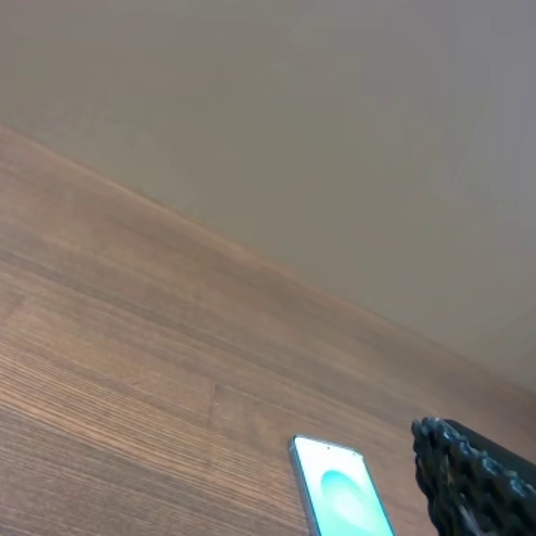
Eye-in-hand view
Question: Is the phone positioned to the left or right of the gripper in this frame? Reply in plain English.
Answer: The lateral correction needed for the phone is to the right.

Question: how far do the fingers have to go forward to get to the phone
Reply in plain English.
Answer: The axial distance from the jaws to the phone is 17.5 cm.

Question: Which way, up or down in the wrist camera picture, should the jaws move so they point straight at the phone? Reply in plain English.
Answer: In image space, the end effector points at the phone after moving down.

